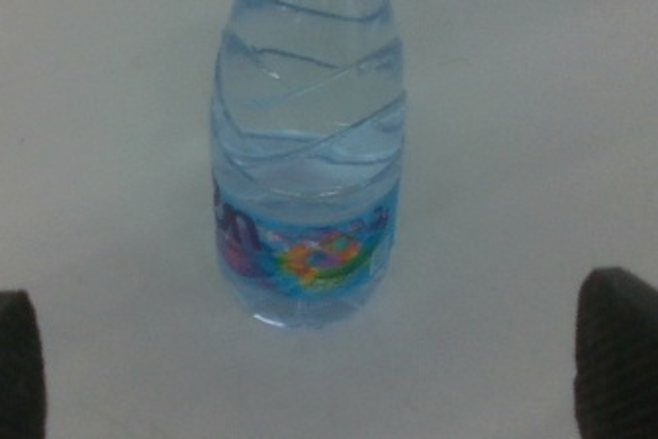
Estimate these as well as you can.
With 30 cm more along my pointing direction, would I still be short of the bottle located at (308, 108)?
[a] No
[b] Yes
a
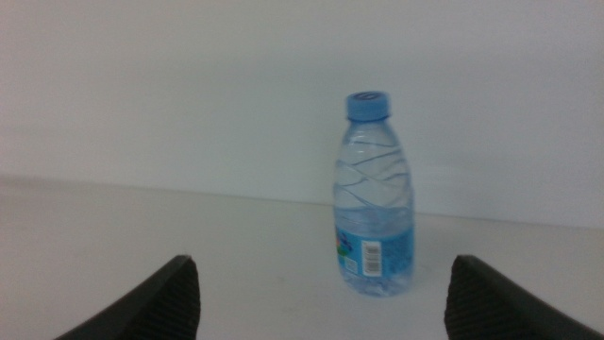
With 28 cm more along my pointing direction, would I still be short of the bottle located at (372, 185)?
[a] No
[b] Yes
a
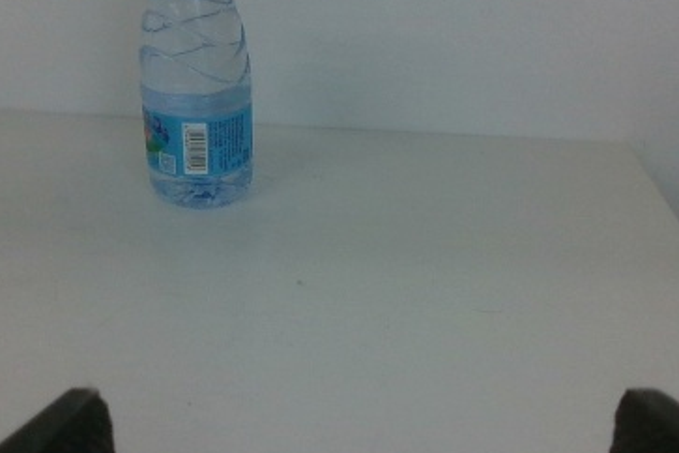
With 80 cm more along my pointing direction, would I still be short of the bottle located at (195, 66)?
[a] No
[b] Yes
a
